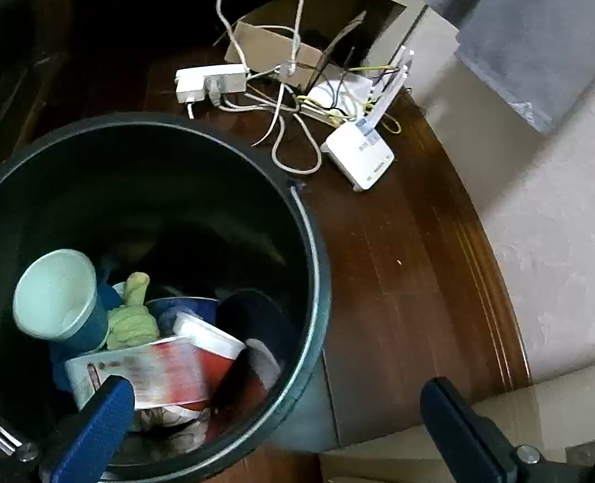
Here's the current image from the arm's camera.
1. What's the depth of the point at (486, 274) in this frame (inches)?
The depth is 21.4 inches.
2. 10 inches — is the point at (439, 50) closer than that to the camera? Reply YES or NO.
NO
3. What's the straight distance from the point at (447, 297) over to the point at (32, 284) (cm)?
Just about 59.1 centimetres.
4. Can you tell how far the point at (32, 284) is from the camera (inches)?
I'd say 8.5 inches.
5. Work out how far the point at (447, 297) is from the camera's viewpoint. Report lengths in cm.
About 55.6 centimetres from the camera.
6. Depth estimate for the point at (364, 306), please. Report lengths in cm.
It's about 49.2 centimetres away.
